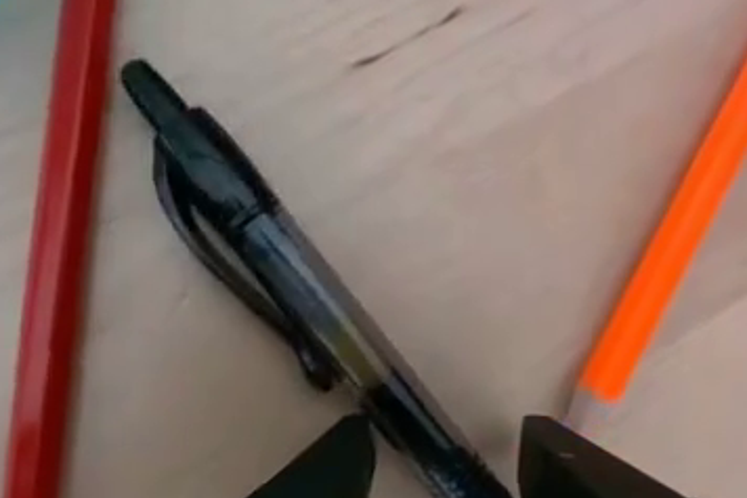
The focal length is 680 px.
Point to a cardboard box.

I don't see any cardboard box in this image.

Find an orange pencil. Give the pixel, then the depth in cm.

(714, 177), 9.6 centimeters

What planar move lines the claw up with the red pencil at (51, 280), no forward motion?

Left 4.9 centimeters; up 3.2 centimeters

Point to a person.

There isn't a person in this view.

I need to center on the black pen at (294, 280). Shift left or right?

Left

